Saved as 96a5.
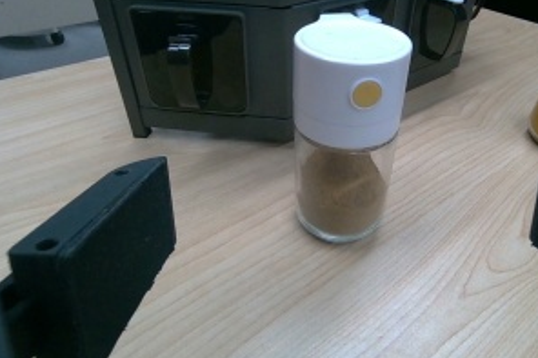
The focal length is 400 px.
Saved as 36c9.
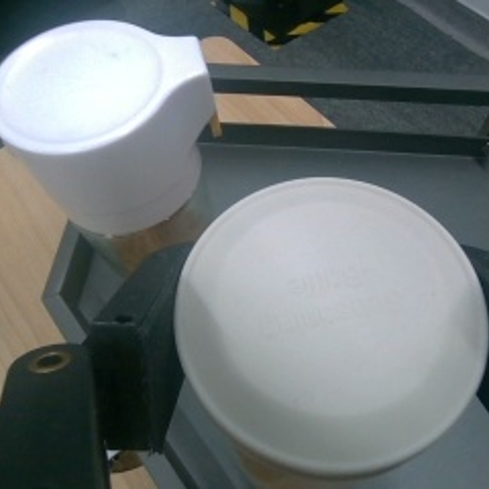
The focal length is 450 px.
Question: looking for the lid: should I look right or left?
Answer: Right

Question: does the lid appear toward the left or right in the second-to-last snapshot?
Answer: Right

